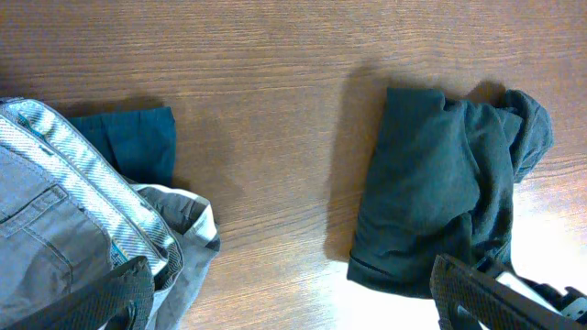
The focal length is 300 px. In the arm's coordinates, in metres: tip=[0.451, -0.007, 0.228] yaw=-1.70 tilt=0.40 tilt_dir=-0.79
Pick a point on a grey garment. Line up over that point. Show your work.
Grey garment: at (184, 209)
Going straight down, the gripper lands at: (238, 166)
Gap right in the picture ≈ -0.055 m
Gap up in the picture ≈ -0.038 m
Picture right, in the arm's axes = (cos(yaw), sin(yaw)) = (cos(-1.70), sin(-1.70)) = (-0.129, -0.992)
Picture up, in the arm's axes = (-sin(yaw), cos(yaw)) = (0.992, -0.129)
Move = gap right × picture right + gap up × picture up = -0.055 × (-0.129, -0.992) + (-0.038) × (0.992, -0.129) = (-0.031, 0.059) m
Target = tip + move = (0.451, -0.007) + (-0.031, 0.059) = (0.420, 0.052) m
Length of the move = √((-0.031)² + 0.059²) = 0.067 m
Lined up already (within 0.02 m)? 0.067 ≥ 0.02, so no
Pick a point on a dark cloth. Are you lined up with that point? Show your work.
Dark cloth: at (131, 137)
Going straight down, the gripper lands at: (238, 166)
Gap right in the picture ≈ -0.099 m
Gap up in the picture ≈ 0.033 m
Picture right, in the arm's axes = (cos(yaw), sin(yaw)) = (cos(-1.70), sin(-1.70)) = (-0.129, -0.992)
Picture up, in the arm's axes = (-sin(yaw), cos(yaw)) = (0.992, -0.129)
Move = gap right × picture right + gap up × picture up = -0.099 × (-0.129, -0.992) + 0.033 × (0.992, -0.129) = (0.046, 0.094) m
Target = tip + move = (0.451, -0.007) + (0.046, 0.094) = (0.497, 0.087) m
Length of the move = √(0.046² + 0.094²) = 0.105 m
Lined up (within 0.02 m)? 0.105 ≥ 0.02, so no
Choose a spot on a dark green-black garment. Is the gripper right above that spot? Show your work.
Dark green-black garment: at (459, 148)
Going straight down, the gripper lands at: (238, 166)
Gap right in the picture ≈ 0.252 m
Gap up in the picture ≈ 0.021 m
Picture right, in the arm's axes = (cos(yaw), sin(yaw)) = (cos(-1.70), sin(-1.70)) = (-0.129, -0.992)
Picture up, in the arm's axes = (-sin(yaw), cos(yaw)) = (0.992, -0.129)
Move = gap right × picture right + gap up × picture up = 0.252 × (-0.129, -0.992) + 0.021 × (0.992, -0.129) = (-0.012, -0.253) m
Target = tip + move = (0.451, -0.007) + (-0.012, -0.253) = (0.439, -0.260) m
Length of the move = √((-0.012)² + (-0.253)²) = 0.253 m
Lined up (within 0.02 m)? 0.253 ≥ 0.02, so no
